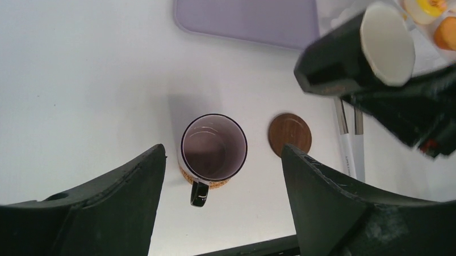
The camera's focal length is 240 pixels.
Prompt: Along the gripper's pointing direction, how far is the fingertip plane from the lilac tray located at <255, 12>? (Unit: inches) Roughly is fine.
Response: 16in

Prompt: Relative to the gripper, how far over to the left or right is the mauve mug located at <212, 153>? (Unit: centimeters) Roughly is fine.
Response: 2cm to the left

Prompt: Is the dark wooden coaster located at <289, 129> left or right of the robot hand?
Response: right

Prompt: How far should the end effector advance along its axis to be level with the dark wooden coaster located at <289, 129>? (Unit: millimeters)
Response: 196mm

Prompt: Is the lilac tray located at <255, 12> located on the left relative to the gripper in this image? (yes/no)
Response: no

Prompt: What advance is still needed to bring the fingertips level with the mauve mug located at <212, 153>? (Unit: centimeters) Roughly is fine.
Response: 13cm

